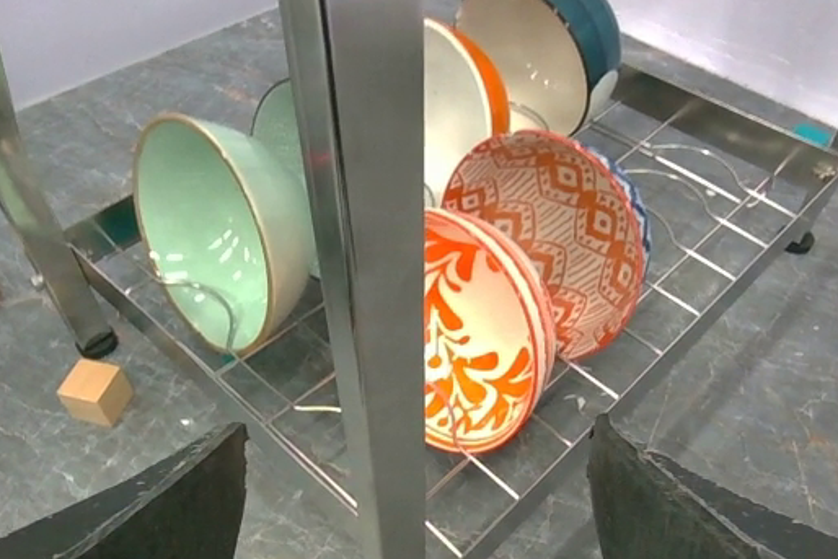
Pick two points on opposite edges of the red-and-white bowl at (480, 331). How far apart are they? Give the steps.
Real size ≈ 9.8 cm
Edges: (489, 225), (489, 450)
Size in the image = 450 − 225 = 225 px
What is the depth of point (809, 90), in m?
0.595
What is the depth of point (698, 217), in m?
0.498
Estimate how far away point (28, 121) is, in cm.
57.9
